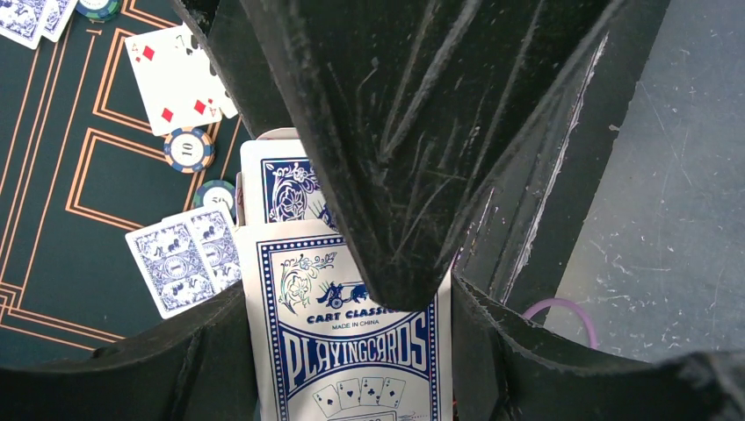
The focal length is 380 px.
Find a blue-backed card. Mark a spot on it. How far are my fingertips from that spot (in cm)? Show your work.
Where the fingertips would meet: at (358, 275), depth ≈ 14.8 cm
Blue-backed card: at (163, 246), depth ≈ 34.5 cm
Forward = object depth − fingertip depth = 34.5 − 14.8 = 19.7 cm
Right of the fingertips ≈ -19.0 cm
Down from the fingertips ≈ 0.5 cm
Straight-line distance = √(forward² + right² + down²) = √(19.7² + (-19.0)² + 0.5²) = 27.4 cm
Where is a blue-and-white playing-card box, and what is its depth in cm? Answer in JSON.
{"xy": [345, 351], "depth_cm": 11.8}
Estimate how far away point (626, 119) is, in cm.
37.2
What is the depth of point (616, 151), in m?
0.375
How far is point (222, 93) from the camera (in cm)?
34.0
